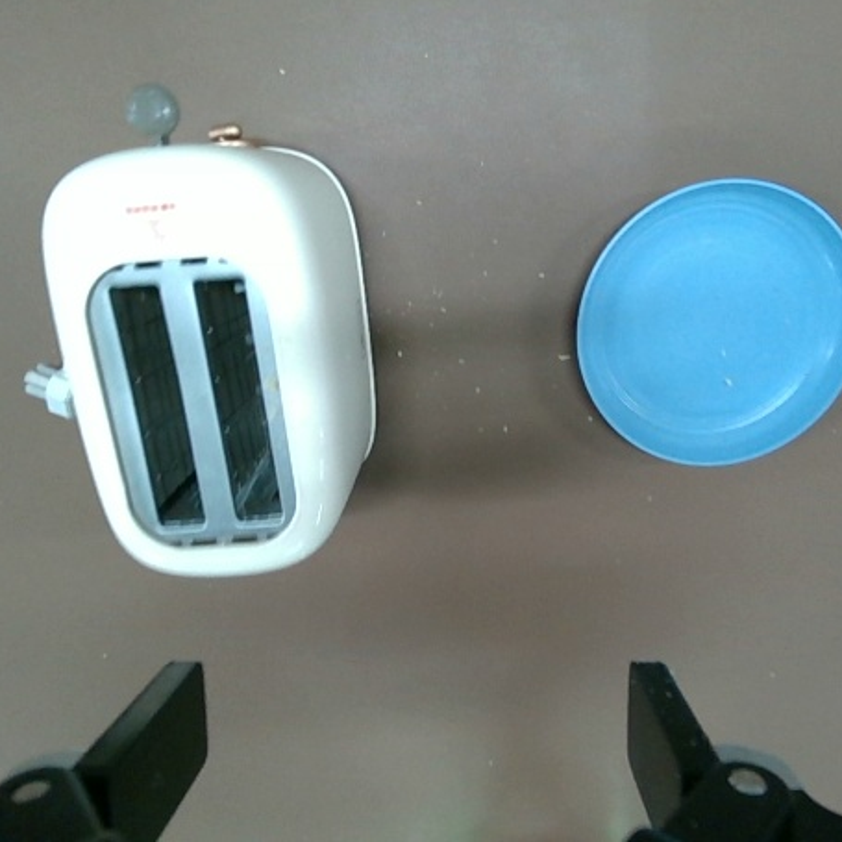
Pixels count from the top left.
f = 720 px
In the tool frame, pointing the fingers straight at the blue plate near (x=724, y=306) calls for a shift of 0.19 meters right and 0.10 meters up.
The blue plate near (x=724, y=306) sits 0.41 meters from the gripper's fingertips.
